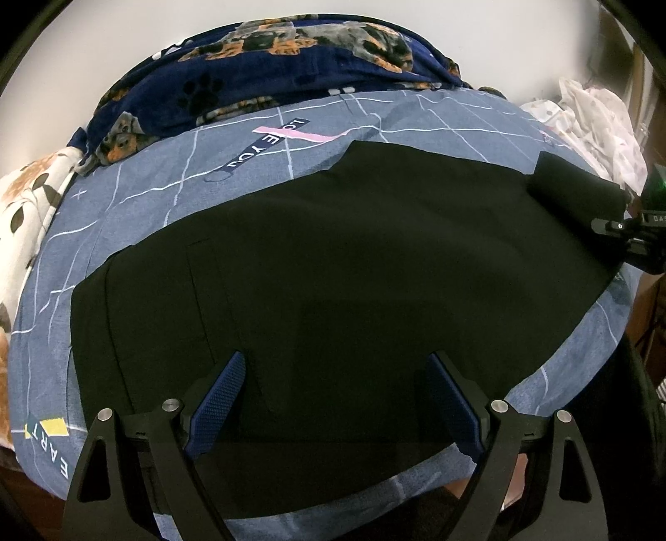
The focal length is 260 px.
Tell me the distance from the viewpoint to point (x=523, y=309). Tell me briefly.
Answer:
About 13.8 cm from the camera.
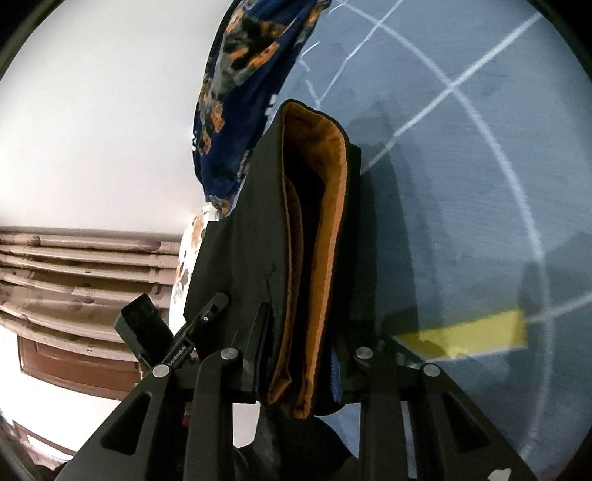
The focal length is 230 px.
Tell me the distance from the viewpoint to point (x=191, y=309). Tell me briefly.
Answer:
About 27.5 cm from the camera.
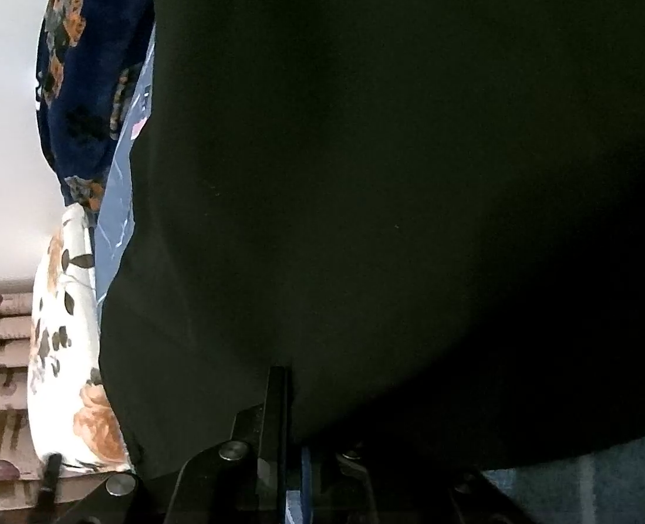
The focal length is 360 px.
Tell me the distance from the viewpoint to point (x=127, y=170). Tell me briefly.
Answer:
About 36.5 cm from the camera.
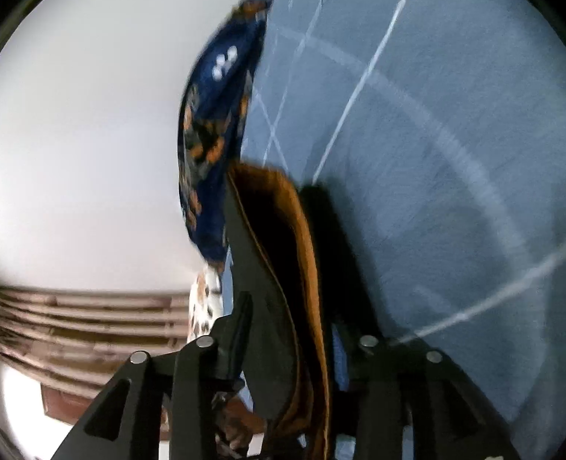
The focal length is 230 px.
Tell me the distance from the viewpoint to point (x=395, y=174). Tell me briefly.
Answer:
About 8.7 cm from the camera.
